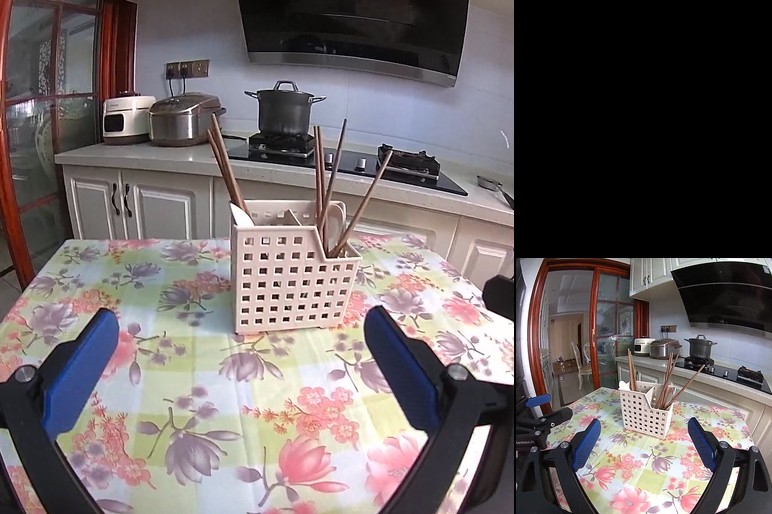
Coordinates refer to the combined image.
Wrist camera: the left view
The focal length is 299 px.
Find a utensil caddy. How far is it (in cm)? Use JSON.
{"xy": [293, 274], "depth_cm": 32.2}
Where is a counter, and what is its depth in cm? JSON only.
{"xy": [145, 153], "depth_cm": 103.5}
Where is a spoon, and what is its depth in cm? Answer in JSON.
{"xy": [240, 214], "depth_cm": 30.1}
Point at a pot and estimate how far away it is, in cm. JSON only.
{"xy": [283, 109], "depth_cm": 95.4}
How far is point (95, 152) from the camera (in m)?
1.11
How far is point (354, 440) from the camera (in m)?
0.21
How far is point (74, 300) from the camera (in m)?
0.39
